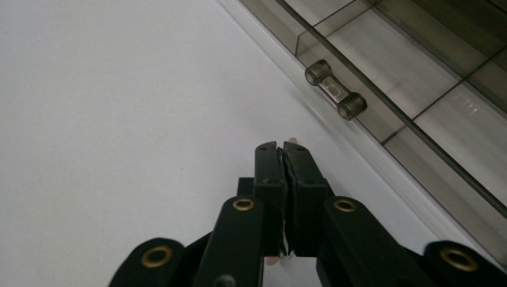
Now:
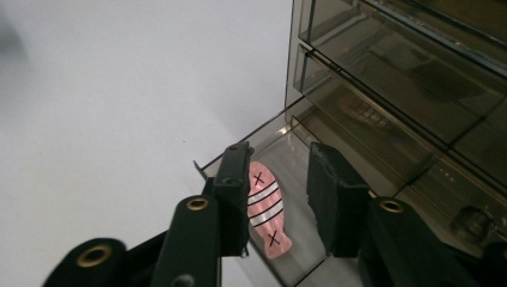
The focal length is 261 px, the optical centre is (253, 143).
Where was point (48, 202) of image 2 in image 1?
[75, 0]
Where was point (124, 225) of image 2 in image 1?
[149, 16]
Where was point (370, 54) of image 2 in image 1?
moved
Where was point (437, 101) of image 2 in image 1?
moved
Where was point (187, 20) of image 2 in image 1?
out of view
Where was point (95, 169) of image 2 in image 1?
out of view
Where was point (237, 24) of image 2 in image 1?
out of view
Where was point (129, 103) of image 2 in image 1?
out of view
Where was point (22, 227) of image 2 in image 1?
[53, 17]
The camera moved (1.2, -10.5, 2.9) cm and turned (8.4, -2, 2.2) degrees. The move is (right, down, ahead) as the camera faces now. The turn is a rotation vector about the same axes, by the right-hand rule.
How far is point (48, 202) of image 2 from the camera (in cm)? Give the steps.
In image 1: (75, 0)
Lens distortion: small
Without the rotation = (75, 0) rotated by (-8.4, 2, -2.2) degrees = (94, 55)
Parallax in y = 55 - 202 = -147 px
Pixels from centre = 55 - 143 = -88 px
Depth = (focal length * move down - pixels from centre * move ahead) / parallax = (261 * (-10.5) - (-88) * 2.9) / (-147) = (-2740.5 - (-255.2)) / (-147) = -2485.3 / (-147) = 16.9 cm
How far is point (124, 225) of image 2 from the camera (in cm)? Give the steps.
In image 1: (149, 16)
Lens distortion: small
Without the rotation = (149, 16) rotated by (-8.4, 2, -2.2) degrees = (161, 65)
Parallax in y = 65 - 225 = -160 px
Pixels from centre = 65 - 143 = -78 px
Depth = (focal length * move down - pixels from centre * move ahead) / parallax = (261 * (-10.5) - (-78) * 2.9) / (-160) = (-2740.5 - (-226.2)) / (-160) = -2514.3 / (-160) = 15.7 cm
